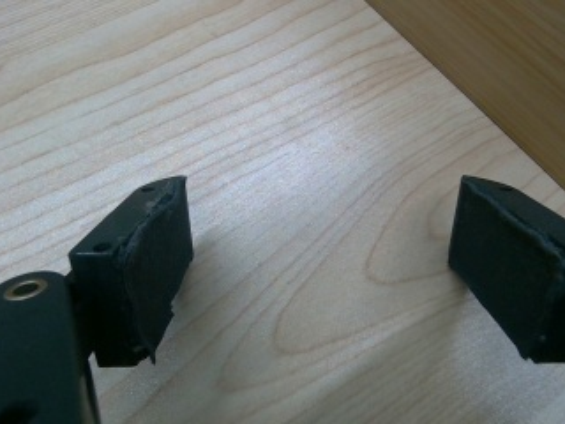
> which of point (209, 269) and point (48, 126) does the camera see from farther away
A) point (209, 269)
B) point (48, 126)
B
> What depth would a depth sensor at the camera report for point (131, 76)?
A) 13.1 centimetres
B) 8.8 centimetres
A
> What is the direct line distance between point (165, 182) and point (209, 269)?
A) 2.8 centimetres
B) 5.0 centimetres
A
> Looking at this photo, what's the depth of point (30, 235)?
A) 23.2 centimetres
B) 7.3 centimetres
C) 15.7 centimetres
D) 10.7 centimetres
D
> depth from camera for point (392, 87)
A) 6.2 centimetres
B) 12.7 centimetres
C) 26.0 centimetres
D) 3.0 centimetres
B
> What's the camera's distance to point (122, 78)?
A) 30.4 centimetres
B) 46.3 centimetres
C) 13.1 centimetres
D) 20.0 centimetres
C
